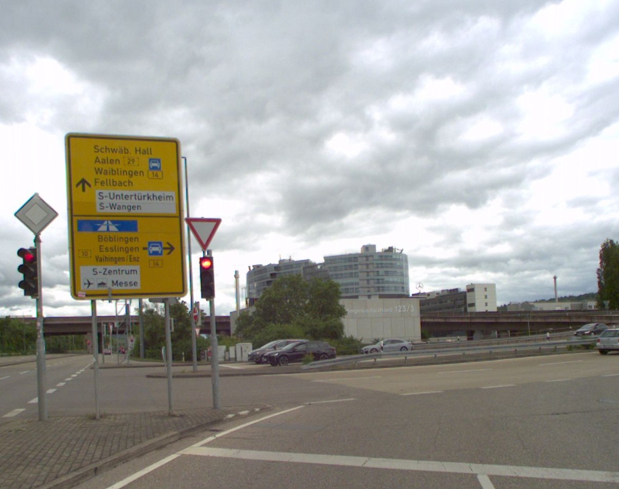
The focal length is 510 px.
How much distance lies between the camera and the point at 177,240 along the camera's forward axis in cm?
1042

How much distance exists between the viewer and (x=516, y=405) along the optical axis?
1117 cm

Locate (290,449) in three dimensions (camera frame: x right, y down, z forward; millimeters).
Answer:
(-264, 2735, 6582)

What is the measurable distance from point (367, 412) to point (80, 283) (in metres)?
6.39

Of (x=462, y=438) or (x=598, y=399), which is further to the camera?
(x=598, y=399)

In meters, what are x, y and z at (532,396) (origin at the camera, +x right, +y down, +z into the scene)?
(5.44, 3.71, 12.63)

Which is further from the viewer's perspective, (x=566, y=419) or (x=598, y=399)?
(x=598, y=399)

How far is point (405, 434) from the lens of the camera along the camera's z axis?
780 centimetres

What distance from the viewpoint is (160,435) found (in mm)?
6994

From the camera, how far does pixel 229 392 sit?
50.7ft

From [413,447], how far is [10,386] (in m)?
17.4

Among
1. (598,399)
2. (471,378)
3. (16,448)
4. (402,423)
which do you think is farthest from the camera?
(471,378)

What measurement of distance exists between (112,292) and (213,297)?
2.10 metres

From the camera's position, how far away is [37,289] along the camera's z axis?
30.2 ft

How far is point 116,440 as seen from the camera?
676cm

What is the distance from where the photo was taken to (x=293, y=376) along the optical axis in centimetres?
2143

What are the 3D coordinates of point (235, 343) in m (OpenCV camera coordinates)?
(-8.03, 10.46, 53.21)

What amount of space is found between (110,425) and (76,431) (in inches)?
37.6

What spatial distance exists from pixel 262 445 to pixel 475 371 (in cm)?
1678

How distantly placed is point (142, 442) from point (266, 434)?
81.0 inches

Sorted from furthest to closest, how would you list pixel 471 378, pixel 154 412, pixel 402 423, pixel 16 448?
pixel 471 378 > pixel 154 412 > pixel 402 423 > pixel 16 448

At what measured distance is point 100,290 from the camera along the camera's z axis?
31.8ft

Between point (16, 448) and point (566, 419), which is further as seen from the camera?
point (566, 419)
